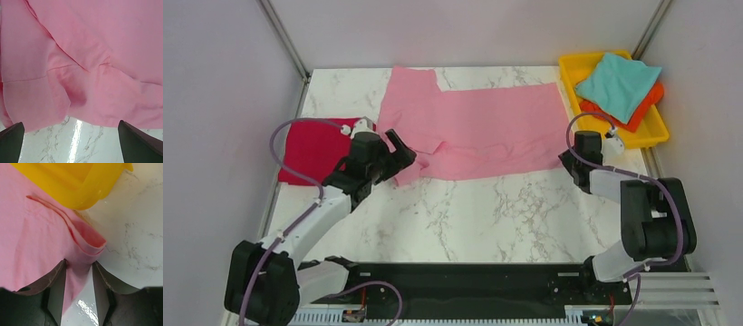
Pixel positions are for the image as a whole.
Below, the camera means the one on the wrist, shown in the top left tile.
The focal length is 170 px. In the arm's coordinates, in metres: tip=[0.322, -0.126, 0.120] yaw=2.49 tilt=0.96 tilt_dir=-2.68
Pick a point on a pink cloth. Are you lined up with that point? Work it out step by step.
Pink cloth: at (104, 43)
Going straight down, the gripper lands at: (37, 117)
Offset right in the picture ~ 0.134 m
Offset up in the picture ~ 0.117 m
Picture right, in the arm's axes = (cos(yaw), sin(yaw)) = (cos(2.49), sin(2.49)) = (-0.795, 0.606)
Picture up, in the arm's axes = (-sin(yaw), cos(yaw)) = (-0.606, -0.795)
Move = offset right * picture right + offset up * picture up = 0.134 * (-0.795, 0.606) + 0.117 * (-0.606, -0.795) = (-0.177, -0.012) m
Goal = tip + move = (0.322, -0.126) + (-0.177, -0.012) = (0.145, -0.138) m
Distance to move = sqrt((-0.177)**2 + (-0.012)**2) = 0.177 m
Lined up (within 0.02 m)? 0.177 >= 0.02, so no
